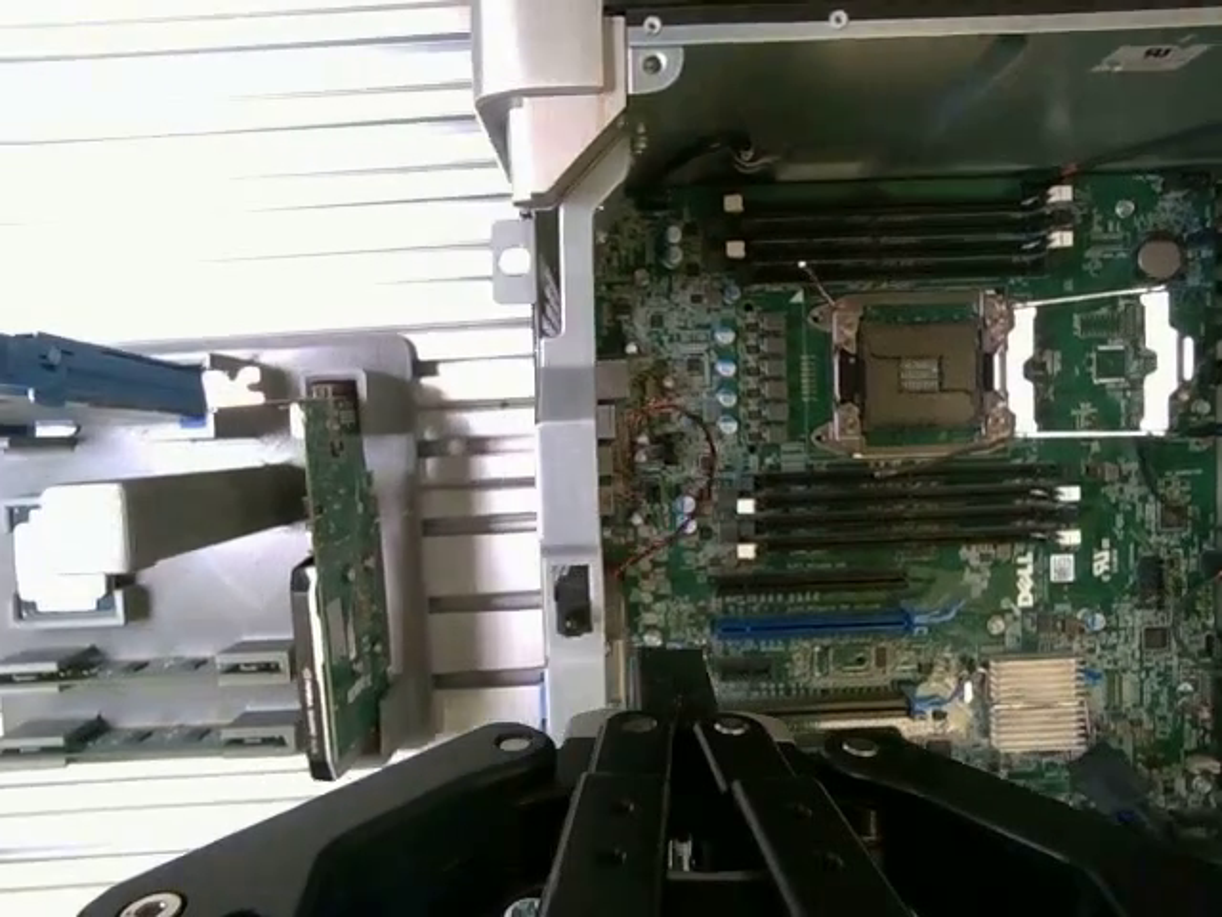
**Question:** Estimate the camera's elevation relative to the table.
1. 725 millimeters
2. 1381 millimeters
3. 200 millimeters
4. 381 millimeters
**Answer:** 4

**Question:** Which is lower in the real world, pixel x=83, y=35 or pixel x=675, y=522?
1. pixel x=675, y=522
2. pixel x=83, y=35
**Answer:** 2

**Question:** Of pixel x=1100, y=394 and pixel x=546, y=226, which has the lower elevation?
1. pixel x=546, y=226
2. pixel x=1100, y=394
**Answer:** 2

